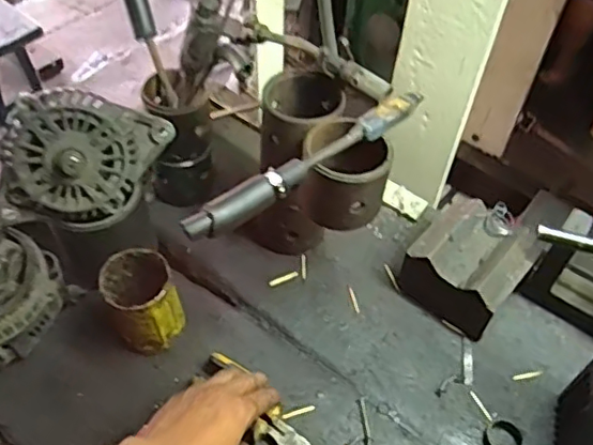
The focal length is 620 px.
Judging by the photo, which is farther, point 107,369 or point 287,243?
point 287,243

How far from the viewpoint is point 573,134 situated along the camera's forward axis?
251.0 centimetres

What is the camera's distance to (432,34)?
34.08 inches

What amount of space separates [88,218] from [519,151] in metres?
1.176

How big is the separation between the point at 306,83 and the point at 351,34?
1.669 m

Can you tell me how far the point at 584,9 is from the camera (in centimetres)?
230.5

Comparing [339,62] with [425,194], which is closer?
[339,62]

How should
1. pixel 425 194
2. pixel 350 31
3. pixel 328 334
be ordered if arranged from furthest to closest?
pixel 350 31 → pixel 425 194 → pixel 328 334

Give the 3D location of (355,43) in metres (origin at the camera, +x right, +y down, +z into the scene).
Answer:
(0.219, -0.660, 2.284)

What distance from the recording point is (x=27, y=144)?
2.077ft

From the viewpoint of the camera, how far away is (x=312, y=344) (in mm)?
737

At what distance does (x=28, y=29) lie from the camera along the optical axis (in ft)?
7.644

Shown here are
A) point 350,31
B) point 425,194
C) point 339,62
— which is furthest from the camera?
point 350,31

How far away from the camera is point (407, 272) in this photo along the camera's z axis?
741mm

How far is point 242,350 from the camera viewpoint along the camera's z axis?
731 millimetres

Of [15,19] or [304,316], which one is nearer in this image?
[304,316]

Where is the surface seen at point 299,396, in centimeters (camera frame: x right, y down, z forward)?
(0.3, 19.4, 69.4)

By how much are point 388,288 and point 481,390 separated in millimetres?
166

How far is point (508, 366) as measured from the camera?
28.67 inches

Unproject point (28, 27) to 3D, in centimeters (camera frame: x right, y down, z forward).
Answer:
(-101.4, -73.9, 234.7)

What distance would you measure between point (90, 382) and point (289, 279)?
0.266 m

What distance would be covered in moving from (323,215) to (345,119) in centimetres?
10.3

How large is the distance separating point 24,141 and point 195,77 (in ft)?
0.631
